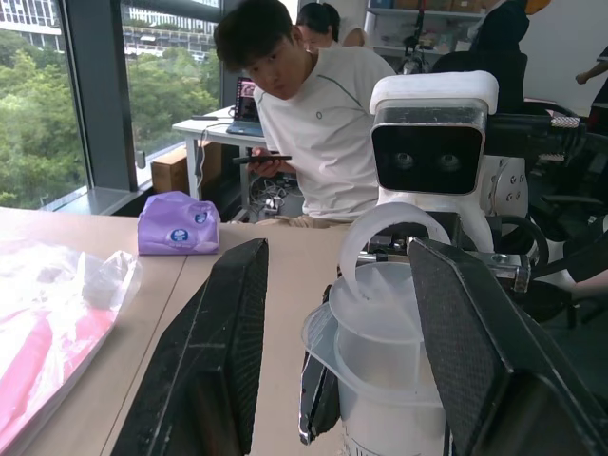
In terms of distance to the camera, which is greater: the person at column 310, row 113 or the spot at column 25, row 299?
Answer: The person at column 310, row 113.
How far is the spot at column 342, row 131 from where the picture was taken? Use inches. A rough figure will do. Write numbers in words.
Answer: Thirty-seven inches.
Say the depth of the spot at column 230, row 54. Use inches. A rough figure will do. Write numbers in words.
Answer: Thirty-three inches.
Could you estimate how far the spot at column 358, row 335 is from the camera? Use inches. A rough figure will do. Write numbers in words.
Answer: Four inches.
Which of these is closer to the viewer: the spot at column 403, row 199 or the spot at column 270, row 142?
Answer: The spot at column 403, row 199.
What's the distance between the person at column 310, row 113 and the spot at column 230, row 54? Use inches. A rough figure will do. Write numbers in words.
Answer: Nine inches.
